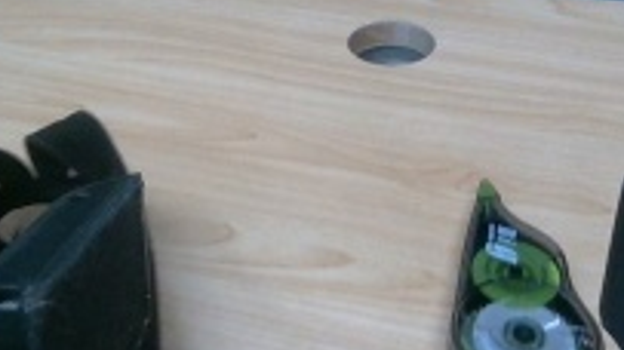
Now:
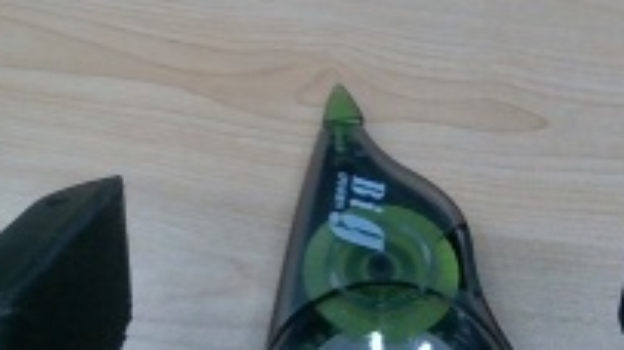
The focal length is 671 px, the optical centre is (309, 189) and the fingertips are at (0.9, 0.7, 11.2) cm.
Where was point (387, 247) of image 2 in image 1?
[519, 262]
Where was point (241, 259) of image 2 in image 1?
[428, 270]
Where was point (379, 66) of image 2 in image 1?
[504, 172]
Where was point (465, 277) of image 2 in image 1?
[563, 280]
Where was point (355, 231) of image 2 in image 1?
[500, 253]
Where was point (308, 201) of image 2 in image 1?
[472, 237]
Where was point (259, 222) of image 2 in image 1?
[438, 251]
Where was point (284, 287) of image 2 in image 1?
[461, 278]
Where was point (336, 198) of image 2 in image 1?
[489, 236]
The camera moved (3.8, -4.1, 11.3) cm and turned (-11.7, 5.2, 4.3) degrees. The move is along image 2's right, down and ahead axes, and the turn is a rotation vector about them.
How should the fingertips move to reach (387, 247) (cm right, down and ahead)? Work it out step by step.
Match in image 1: (519, 262)
Lens distortion: small
Corrected for the turn = (519, 262) rotated by (11.7, -5.2, -4.3) degrees = (453, 111)
Shift in y = 111 − 247 = -136 px
Pixels from centre = 111 − 189 = -78 px
Depth = (focal length × move down − pixels from centre × move ahead) / shift = (671 × (-4.1) − (-78) × 11.3) / (-136) = (-2751.1 − (-881.4)) / (-136) = -1869.7 / (-136) = 13.7 cm
Right of the camera = (x − centre x) × depth / focal length = (387 − 309) × 13.7 / 671 = 1.6 cm
Down from the camera = (y − centre y) × depth / focal length = (247 − 189) × 13.7 / 671 = 1.2 cm
Offset = (right, down, depth) − fingertips = (1.6, 1.2, 13.7) − (0.9, 0.7, 11.2) = (0.7, 0.5, 2.5) cm
Would closing now pinch that exact spot? no
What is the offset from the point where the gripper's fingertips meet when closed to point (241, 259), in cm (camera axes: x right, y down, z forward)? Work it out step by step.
Match in image 1: (428, 270)
Lens distortion: small
Corrected for the turn = (428, 270) rotated by (11.7, -5.2, -4.3) degrees = (366, 126)
Shift in y = 126 − 259 = -133 px
Pixels from centre = 126 − 189 = -63 px
Depth = (focal length × move down − pixels from centre × move ahead) / shift = (671 × (-4.1) − (-63) × 11.3) / (-133) = (-2751.1 − (-711.9)) / (-133) = -2039.2 / (-133) = 15.3 cm
Right of the camera = (x − centre x) × depth / focal length = (241 − 309) × 15.3 / 671 = -1.6 cm
Down from the camera = (y − centre y) × depth / focal length = (259 − 189) × 15.3 / 671 = 1.6 cm
Offset = (right, down, depth) − fingertips = (-1.6, 1.6, 15.3) − (0.9, 0.7, 11.2) = (-2.5, 0.9, 4.1) cm
Would closing now pinch that exact spot? no
